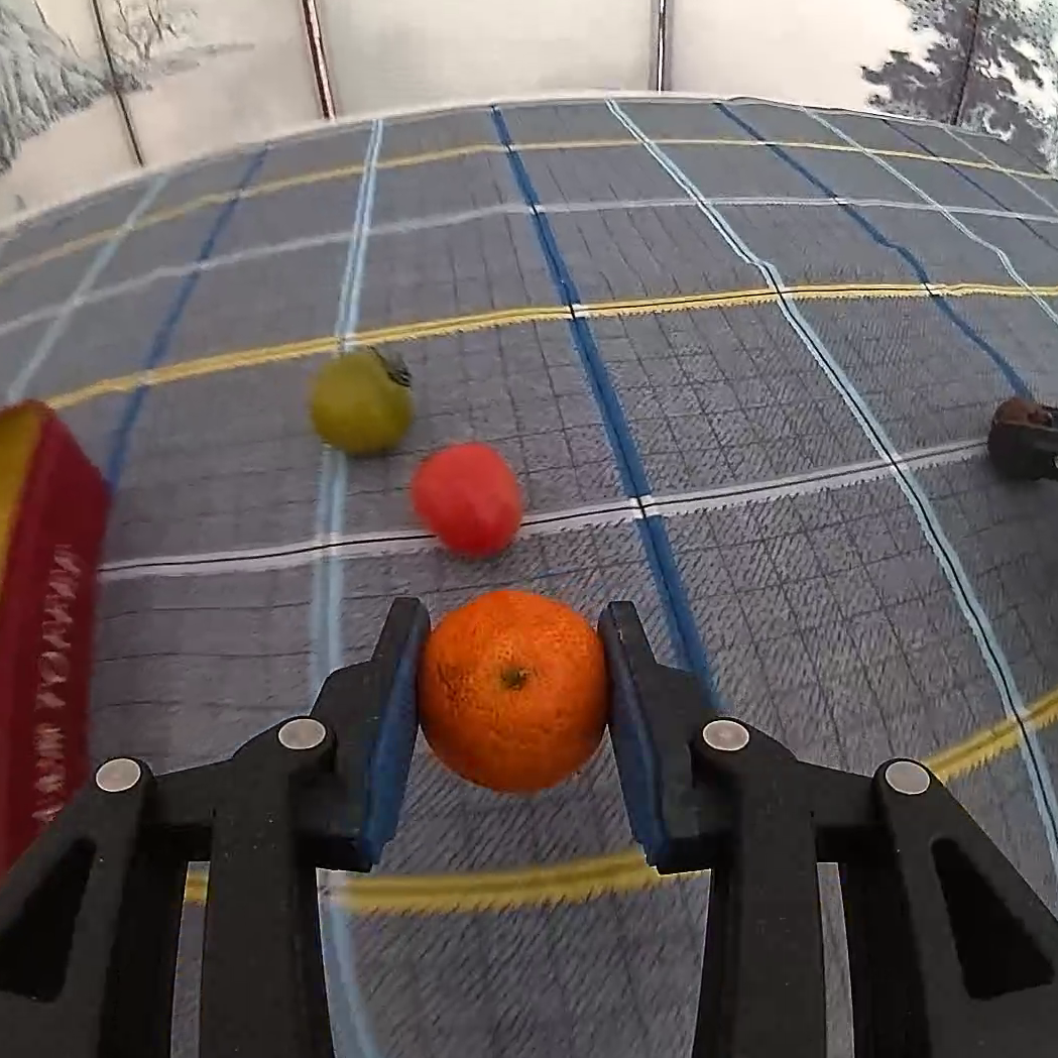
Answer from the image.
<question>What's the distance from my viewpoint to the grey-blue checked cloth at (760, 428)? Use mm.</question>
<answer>About 220 millimetres.</answer>
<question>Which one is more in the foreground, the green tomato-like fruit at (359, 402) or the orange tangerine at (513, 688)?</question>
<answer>The orange tangerine.</answer>
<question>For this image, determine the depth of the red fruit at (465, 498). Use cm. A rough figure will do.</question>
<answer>About 18 centimetres.</answer>
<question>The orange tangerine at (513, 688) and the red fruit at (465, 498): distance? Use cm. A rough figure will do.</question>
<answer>About 9 centimetres.</answer>
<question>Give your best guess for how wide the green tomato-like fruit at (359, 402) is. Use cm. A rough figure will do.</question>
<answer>About 4 centimetres.</answer>
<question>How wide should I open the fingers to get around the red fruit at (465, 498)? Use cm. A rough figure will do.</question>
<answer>About 3 centimetres.</answer>
